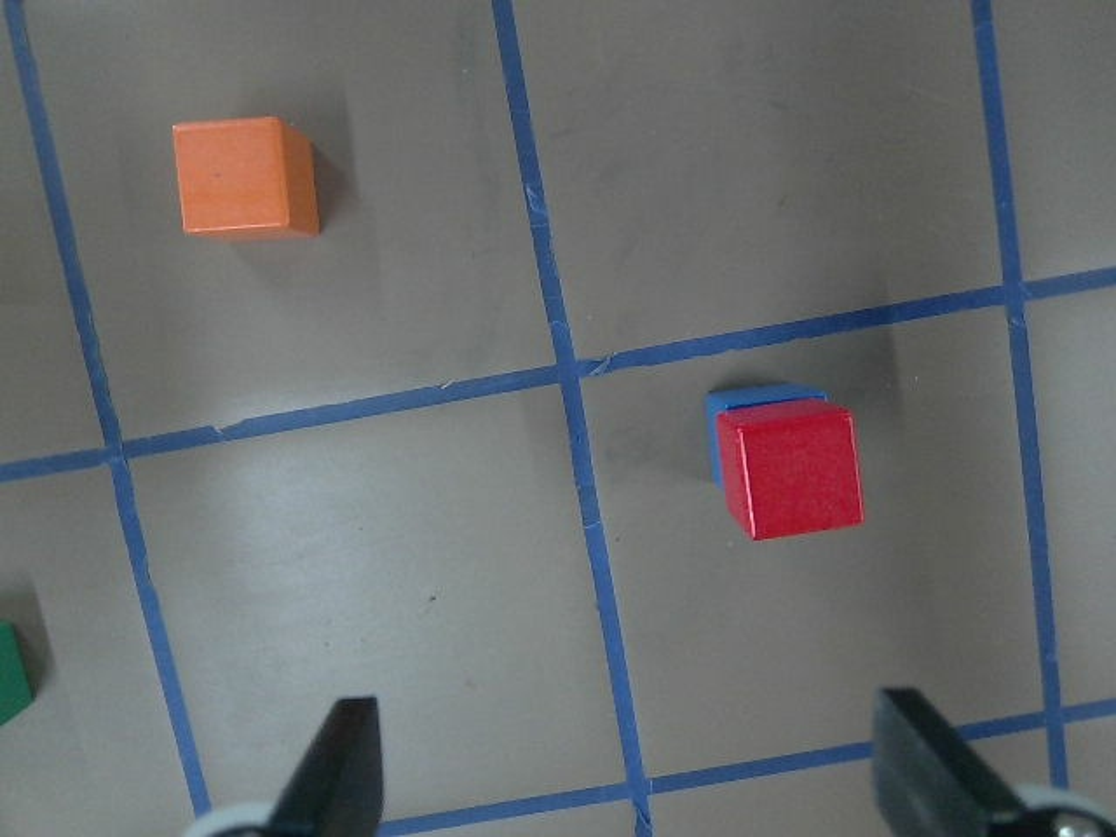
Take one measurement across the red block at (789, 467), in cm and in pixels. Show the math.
Physical size ≈ 5.6 cm
Edge pixels: (782, 404), (798, 532)
Size in the image = √((798 - 782)² + (532 - 404)²) = 129 px
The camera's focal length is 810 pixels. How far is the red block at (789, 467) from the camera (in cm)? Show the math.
Distance = focal length × physical size / size in the image = 810 × 5.6 / 129 = 35.2 cm
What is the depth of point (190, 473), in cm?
43.6
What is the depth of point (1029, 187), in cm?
41.6
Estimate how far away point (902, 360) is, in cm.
42.8
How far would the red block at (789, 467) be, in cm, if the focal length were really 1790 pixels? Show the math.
Distance = focal length × physical size / size in the image = 1790 × 5.6 / 129 = 77.7 cm
